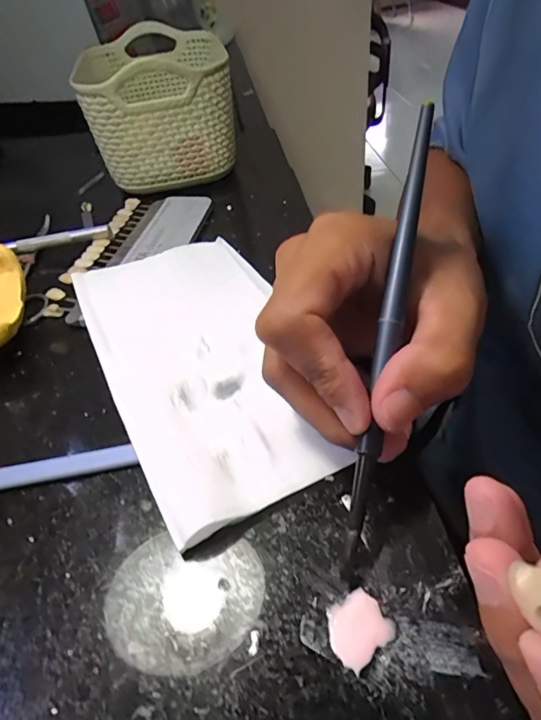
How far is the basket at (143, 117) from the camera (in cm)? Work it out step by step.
Edges: (152, 20), (152, 193)
True size across the view ≈ 15.1 cm
Size in pixels = 193 - 20 = 173 px
Focal length ≈ 450 px
Depth = focal length · true size / size in pixels = 450 · 15.1 / 173 = 39.3 cm
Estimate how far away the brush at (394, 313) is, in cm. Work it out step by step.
Edges: (427, 101), (348, 579)
True size across the view ≈ 16.9 cm
Size in pixels = √((427 - 348)² + (579 - 101)²) = 484 px
Depth = focal length · true size / size in pixels = 450 · 16.9 / 484 = 15.7 cm
